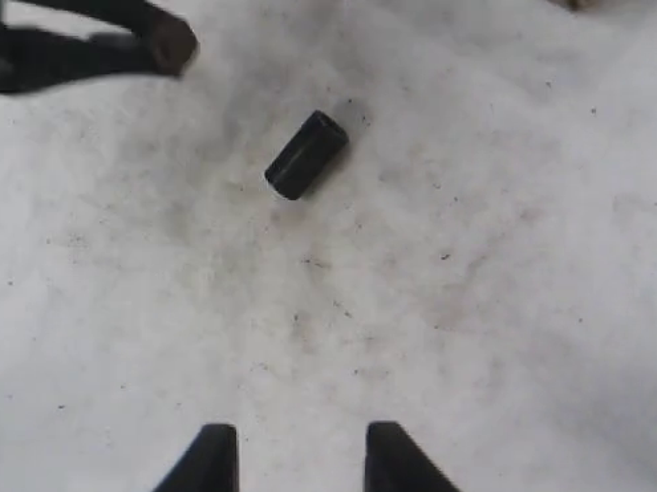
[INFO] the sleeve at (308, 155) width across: 1.9 cm
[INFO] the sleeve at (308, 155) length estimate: 3.6 cm
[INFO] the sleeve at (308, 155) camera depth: 25.8 cm
